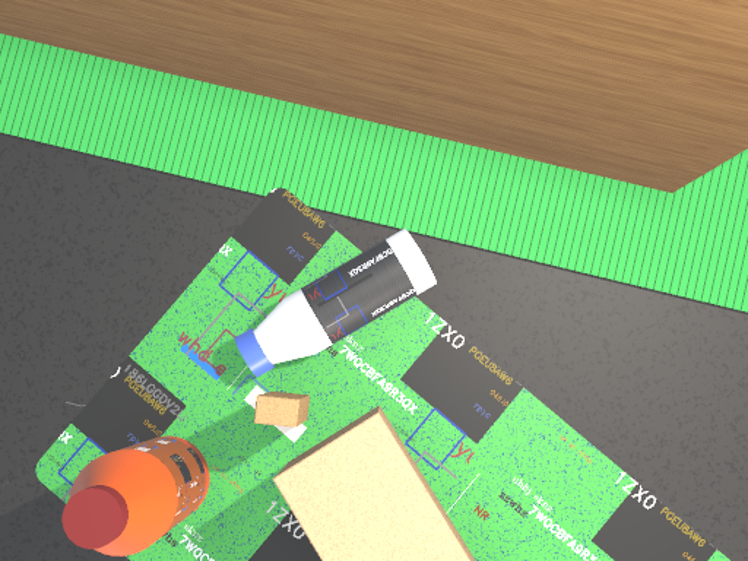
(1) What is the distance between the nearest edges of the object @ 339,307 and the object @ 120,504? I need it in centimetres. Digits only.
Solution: 6.4
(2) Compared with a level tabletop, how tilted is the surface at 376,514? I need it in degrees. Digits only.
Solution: 0
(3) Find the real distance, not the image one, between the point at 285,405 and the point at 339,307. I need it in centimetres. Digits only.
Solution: 8.0
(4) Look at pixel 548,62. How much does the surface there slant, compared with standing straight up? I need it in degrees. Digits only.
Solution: 0
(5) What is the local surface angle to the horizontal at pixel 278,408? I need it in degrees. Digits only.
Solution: 0
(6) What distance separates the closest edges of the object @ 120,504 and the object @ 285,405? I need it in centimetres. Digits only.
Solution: 5.2
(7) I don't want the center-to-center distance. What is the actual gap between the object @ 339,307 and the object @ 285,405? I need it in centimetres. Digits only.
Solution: 1.2
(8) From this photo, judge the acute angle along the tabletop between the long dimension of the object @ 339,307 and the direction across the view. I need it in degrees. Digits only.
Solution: 30
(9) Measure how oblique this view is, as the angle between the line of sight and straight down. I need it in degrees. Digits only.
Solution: 5
